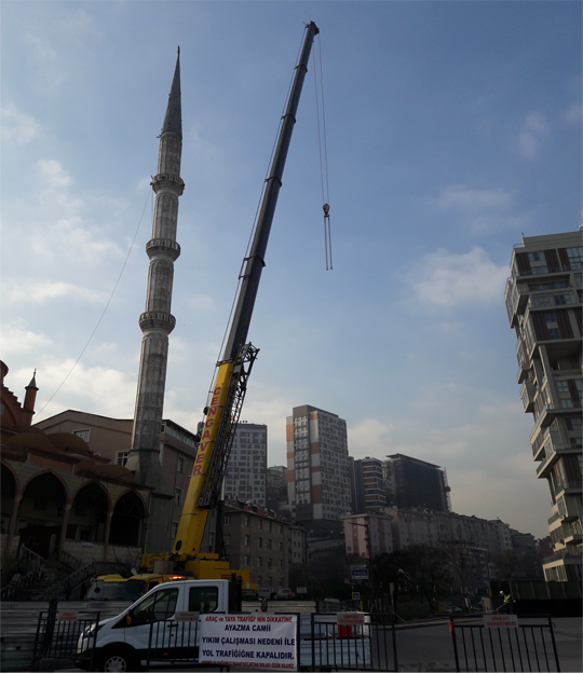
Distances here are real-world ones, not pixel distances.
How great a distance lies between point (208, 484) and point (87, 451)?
2085 centimetres

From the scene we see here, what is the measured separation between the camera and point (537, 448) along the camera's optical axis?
180 ft

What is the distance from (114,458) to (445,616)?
1004 inches

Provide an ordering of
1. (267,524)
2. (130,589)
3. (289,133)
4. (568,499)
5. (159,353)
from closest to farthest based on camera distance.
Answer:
(130,589) → (289,133) → (159,353) → (568,499) → (267,524)

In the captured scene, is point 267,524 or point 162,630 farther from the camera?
point 267,524

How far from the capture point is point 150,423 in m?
36.7

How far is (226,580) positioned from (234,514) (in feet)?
144

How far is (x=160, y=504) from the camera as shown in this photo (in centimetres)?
3616

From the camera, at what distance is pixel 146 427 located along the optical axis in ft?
120

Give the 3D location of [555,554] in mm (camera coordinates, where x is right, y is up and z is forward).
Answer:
(24364, -20129, 50406)

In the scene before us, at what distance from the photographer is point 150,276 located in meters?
39.6

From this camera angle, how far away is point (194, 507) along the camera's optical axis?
17547 millimetres

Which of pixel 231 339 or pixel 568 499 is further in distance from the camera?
pixel 568 499

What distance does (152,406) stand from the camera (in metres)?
37.0

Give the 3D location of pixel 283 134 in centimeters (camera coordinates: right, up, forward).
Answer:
(-38, 960, 2583)

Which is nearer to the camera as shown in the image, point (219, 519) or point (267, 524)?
point (219, 519)

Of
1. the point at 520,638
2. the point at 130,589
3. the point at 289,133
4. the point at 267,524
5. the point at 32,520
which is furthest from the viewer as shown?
the point at 267,524

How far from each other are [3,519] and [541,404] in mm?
45448

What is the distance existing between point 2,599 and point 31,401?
68.3ft

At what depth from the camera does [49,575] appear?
1031 inches

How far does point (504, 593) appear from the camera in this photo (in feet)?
114

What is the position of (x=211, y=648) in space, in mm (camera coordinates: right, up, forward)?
(-1308, -5075, 8883)

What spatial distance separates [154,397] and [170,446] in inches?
205
